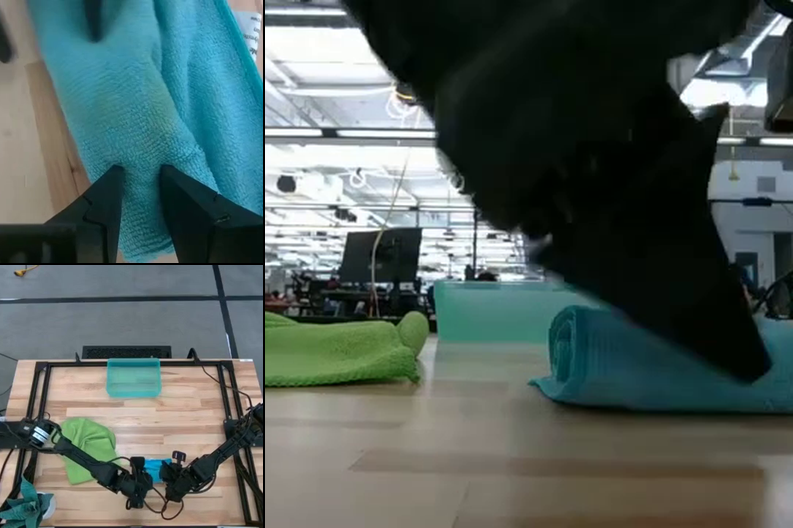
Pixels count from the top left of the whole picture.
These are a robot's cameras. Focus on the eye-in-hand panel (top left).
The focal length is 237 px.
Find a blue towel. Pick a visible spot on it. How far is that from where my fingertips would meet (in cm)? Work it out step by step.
Where the fingertips would meet: pixel (140, 173), depth ≈ 10.9 cm
Blue towel: pixel (176, 110), depth ≈ 10.4 cm
Forward = object depth - fingertip depth = 10.4 - 10.9 = -0.5 cm
Right of the fingertips ≈ 1.5 cm
Down from the fingertips ≈ -2.9 cm
Distance = √(forward² + right² + down²) = √((-0.5)² + 1.5² + (-2.9)²) = 3.3 cm
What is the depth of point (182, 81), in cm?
10.9
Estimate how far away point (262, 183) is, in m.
0.107
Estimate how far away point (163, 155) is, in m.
0.099
